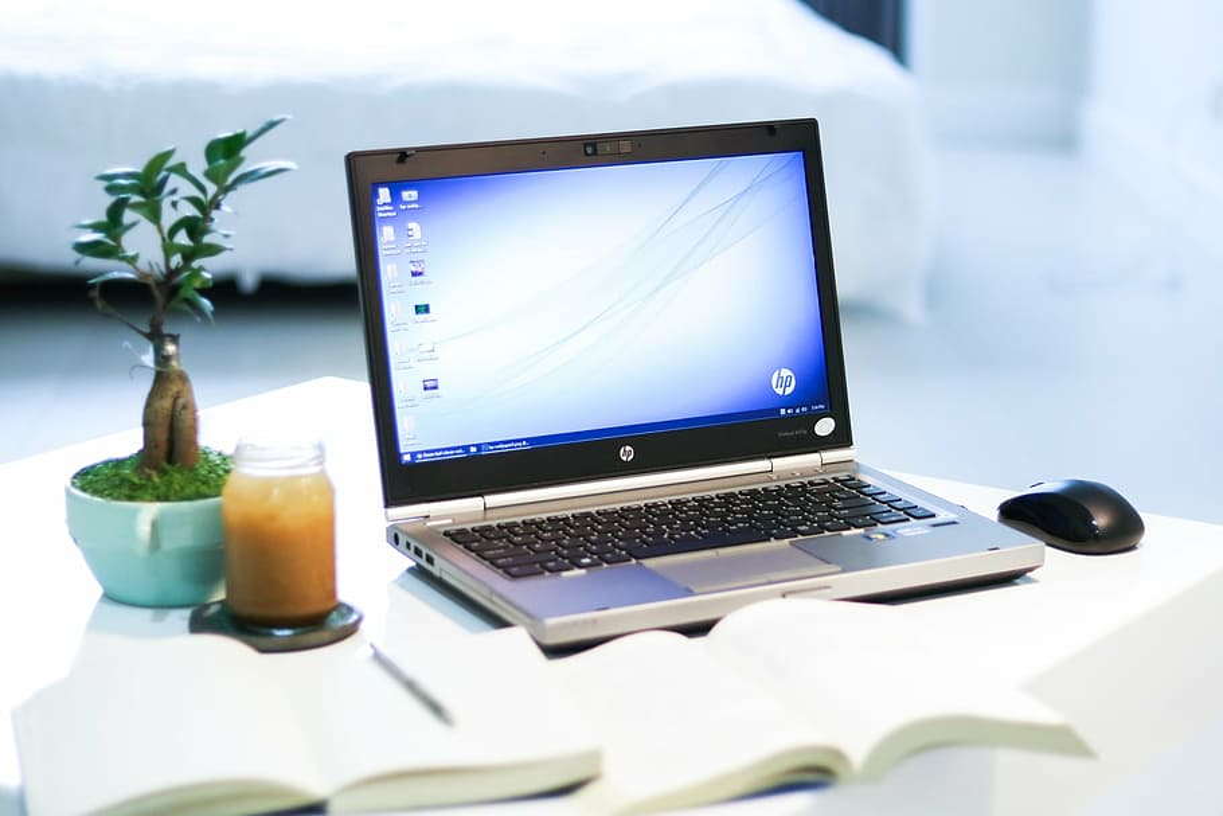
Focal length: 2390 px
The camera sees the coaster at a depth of 4.4 feet.
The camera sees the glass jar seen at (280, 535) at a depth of 4.4 feet.
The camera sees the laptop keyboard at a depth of 4.9 feet.
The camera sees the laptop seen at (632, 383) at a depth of 5.2 feet.
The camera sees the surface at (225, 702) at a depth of 4.0 feet.
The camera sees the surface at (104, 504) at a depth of 4.6 feet.
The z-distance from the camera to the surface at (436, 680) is 4.0 feet.
